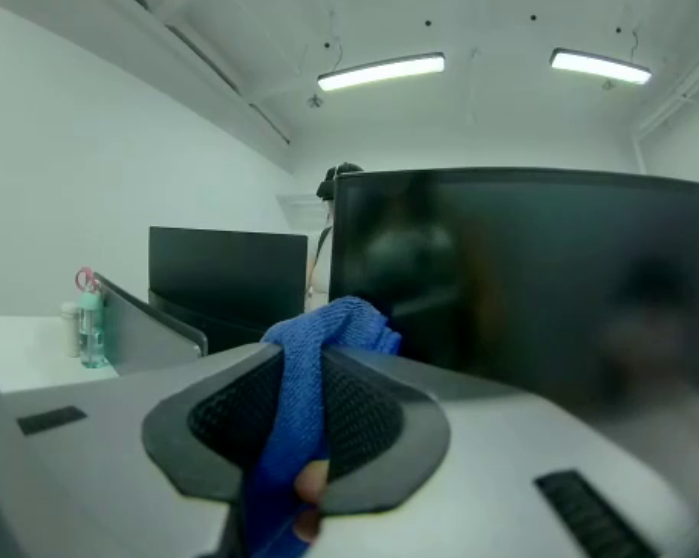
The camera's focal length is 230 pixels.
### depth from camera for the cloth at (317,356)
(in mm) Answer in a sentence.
Relative to the camera, the cloth at (317,356) sits at a depth of 107 mm.

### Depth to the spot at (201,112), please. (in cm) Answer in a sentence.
The spot at (201,112) sits 169.3 cm from the camera.

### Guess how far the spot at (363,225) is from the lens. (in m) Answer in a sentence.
The range from the camera to the spot at (363,225) is 0.113 m.

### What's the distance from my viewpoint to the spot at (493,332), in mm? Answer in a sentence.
From the viewpoint of this photo, the spot at (493,332) is 98 mm away.

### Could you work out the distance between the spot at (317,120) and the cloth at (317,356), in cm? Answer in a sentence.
A straight line from the spot at (317,120) to the cloth at (317,356) would be 375.2 cm long.

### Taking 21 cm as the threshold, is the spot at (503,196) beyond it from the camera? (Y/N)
N.

